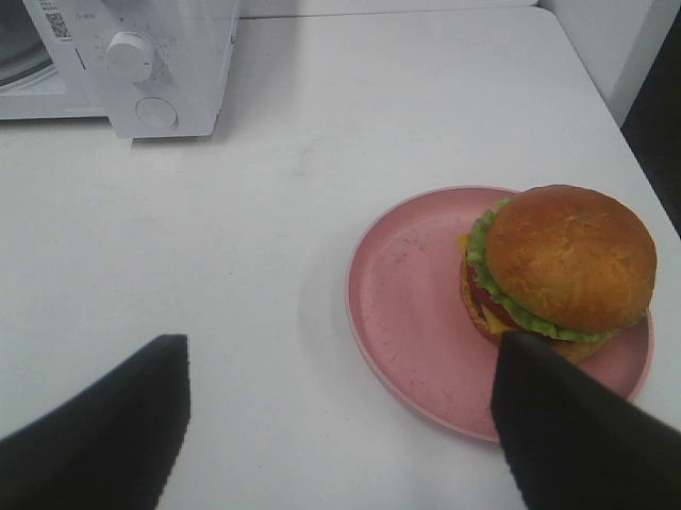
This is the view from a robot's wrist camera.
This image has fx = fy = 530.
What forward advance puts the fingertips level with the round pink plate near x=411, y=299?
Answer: The fingertips would draw even with the round pink plate near x=411, y=299 after a forward move of 251 millimetres.
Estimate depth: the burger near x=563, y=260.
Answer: The estimated depth of the burger near x=563, y=260 from the camera is 287 millimetres.
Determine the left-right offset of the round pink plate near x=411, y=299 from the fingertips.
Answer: I need to move sideways to line up with the round pink plate near x=411, y=299, and the move is 58 millimetres to the right.
